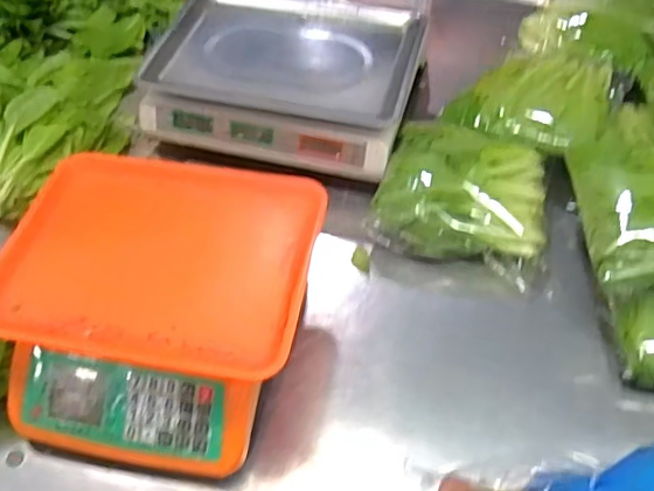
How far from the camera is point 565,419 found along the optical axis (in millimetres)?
638

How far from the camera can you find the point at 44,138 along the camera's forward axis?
0.826 metres

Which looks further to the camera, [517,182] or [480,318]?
[517,182]

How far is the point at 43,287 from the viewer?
2.016 feet

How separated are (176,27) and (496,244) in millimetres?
523

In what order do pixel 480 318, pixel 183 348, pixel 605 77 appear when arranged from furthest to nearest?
pixel 605 77
pixel 480 318
pixel 183 348

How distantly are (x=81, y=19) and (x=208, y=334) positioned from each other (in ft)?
2.366

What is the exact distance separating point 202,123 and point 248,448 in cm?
41.5

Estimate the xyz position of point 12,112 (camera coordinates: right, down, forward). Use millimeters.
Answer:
(-419, -176, 860)

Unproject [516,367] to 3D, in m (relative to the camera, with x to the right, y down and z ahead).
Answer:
(0.192, 0.123, 0.673)

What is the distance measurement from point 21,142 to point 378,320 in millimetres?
507

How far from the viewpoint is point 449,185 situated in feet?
2.455

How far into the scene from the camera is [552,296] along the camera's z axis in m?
0.726

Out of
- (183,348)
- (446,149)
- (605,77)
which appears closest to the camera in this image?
(183,348)

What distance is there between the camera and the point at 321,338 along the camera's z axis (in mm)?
710

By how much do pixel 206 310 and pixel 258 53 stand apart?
1.299 ft

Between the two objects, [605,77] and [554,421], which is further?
[605,77]

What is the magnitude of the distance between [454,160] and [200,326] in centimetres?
36.5

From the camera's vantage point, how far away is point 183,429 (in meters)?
0.597

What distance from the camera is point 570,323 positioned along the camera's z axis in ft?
2.319

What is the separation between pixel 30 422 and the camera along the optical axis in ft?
2.033

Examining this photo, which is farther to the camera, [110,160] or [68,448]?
[110,160]

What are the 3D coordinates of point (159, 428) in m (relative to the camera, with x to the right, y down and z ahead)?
(-0.152, 0.165, 0.601)
